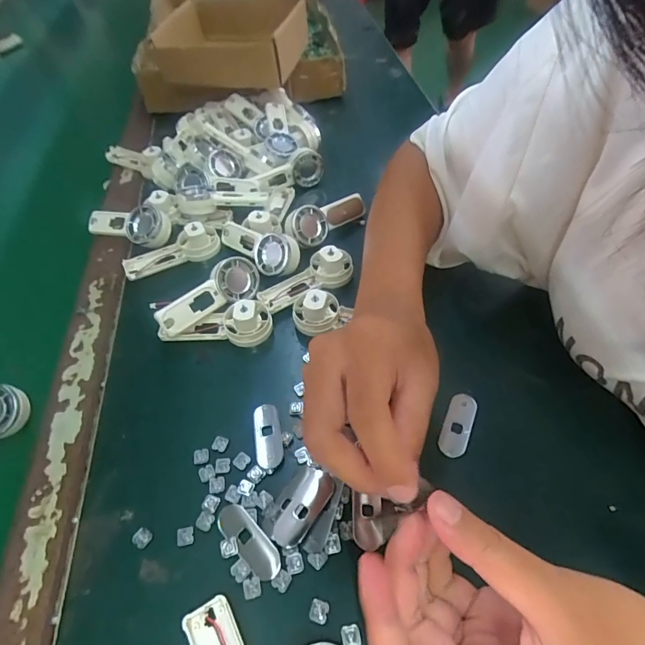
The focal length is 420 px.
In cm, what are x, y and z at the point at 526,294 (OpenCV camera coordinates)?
(18.3, -2.5, 37.3)

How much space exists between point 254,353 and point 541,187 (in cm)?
23.9

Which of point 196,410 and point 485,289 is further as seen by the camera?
point 485,289

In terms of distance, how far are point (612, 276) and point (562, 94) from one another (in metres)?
0.11

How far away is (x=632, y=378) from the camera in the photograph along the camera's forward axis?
0.834 ft

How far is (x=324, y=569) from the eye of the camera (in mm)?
245

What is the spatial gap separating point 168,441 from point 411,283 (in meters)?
0.21

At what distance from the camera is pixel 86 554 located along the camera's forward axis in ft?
0.84

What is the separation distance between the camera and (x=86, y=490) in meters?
0.28

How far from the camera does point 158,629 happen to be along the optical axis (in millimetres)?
233

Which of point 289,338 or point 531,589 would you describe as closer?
point 531,589

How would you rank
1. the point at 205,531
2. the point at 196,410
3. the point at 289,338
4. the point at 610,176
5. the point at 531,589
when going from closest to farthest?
1. the point at 531,589
2. the point at 610,176
3. the point at 205,531
4. the point at 196,410
5. the point at 289,338

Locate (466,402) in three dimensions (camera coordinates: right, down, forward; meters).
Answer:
(0.106, 0.058, 0.305)

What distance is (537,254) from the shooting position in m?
0.31

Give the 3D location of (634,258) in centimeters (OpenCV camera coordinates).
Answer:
(16.9, -3.4, 22.5)

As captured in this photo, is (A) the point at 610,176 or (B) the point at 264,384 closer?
(A) the point at 610,176

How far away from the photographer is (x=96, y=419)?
0.31m

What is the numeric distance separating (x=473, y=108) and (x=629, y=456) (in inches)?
11.14

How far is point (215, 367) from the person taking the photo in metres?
0.34

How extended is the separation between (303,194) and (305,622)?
403 mm

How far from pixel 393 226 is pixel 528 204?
110mm

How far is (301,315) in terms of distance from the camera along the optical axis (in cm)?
35.4

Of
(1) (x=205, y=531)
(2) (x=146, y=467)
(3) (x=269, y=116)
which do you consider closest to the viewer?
(1) (x=205, y=531)
